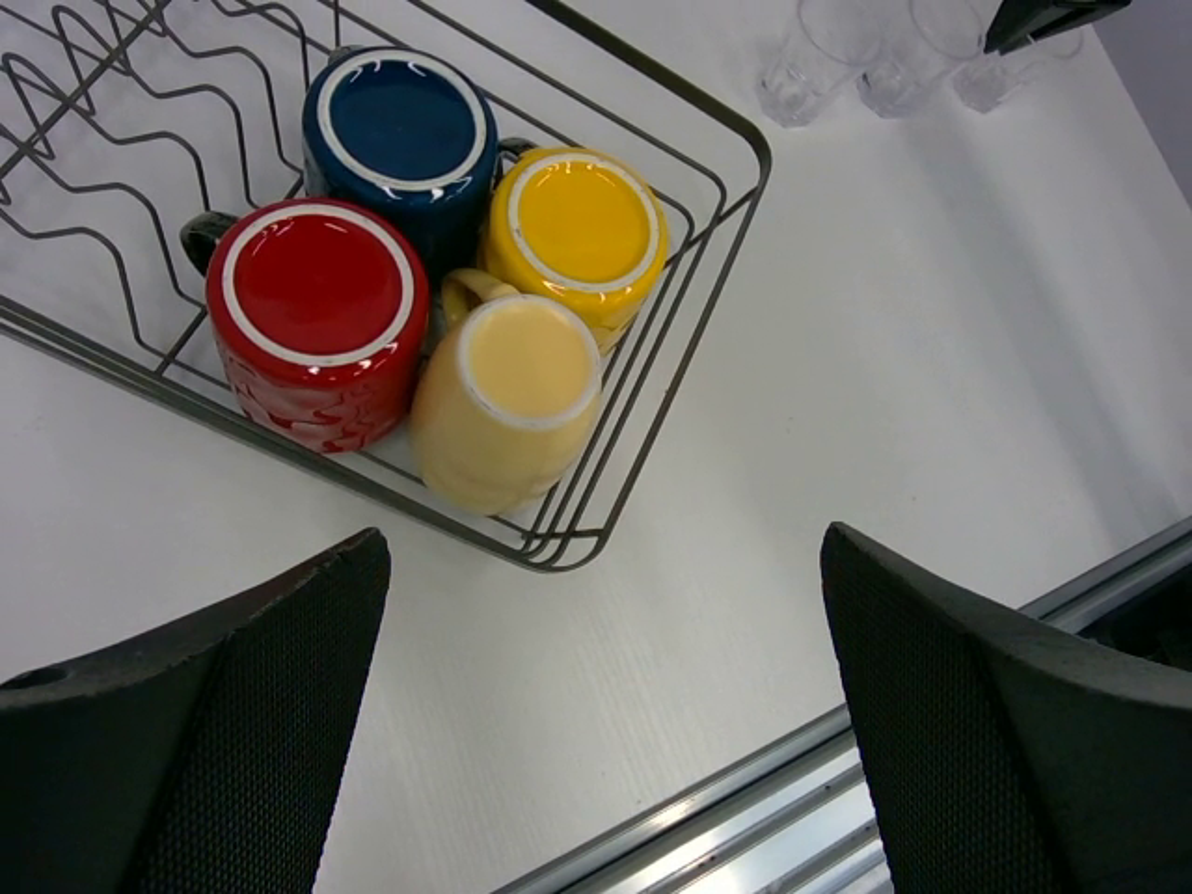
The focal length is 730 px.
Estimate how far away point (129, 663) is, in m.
0.08
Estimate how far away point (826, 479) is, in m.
0.46
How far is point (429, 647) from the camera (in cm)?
36.2
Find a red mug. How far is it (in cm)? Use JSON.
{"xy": [317, 287], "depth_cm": 28.1}
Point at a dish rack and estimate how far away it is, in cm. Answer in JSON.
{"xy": [151, 110], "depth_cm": 38.5}
